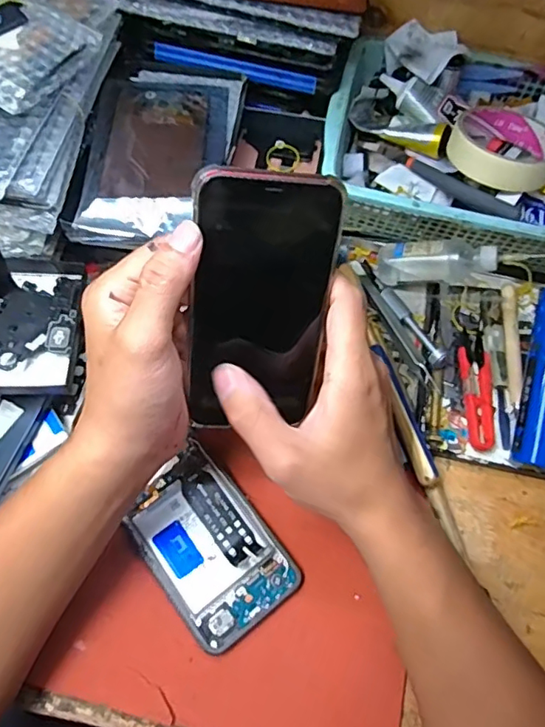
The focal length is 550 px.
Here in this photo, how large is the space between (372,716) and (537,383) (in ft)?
0.804

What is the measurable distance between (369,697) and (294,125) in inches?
17.21

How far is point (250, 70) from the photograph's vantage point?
456 millimetres

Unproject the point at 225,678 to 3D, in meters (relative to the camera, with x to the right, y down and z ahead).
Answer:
(-0.029, 0.194, 0.337)

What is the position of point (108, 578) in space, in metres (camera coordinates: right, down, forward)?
(-0.108, 0.141, 0.359)

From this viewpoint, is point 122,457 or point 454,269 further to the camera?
point 454,269

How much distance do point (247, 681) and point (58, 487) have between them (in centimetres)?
17.3

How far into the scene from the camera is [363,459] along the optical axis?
29.9cm

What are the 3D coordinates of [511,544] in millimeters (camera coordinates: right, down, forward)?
(168, 128, 385)

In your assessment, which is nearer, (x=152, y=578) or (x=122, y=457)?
(x=122, y=457)

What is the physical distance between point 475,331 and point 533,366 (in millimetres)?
64

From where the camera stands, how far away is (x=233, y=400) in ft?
0.948

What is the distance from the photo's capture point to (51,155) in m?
0.371

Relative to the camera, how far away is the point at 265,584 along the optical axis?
0.356m

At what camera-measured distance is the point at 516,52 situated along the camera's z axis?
0.482 metres

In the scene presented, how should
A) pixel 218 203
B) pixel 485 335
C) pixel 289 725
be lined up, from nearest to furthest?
pixel 218 203 → pixel 289 725 → pixel 485 335

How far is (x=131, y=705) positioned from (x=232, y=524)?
12.0cm

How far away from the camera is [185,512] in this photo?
0.373 metres

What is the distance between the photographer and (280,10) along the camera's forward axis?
0.412m

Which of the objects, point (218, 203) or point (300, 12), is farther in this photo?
point (300, 12)

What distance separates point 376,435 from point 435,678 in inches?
5.20

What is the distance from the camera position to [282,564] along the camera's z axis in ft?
1.189

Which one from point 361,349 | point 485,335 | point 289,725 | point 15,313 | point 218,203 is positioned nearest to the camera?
point 218,203
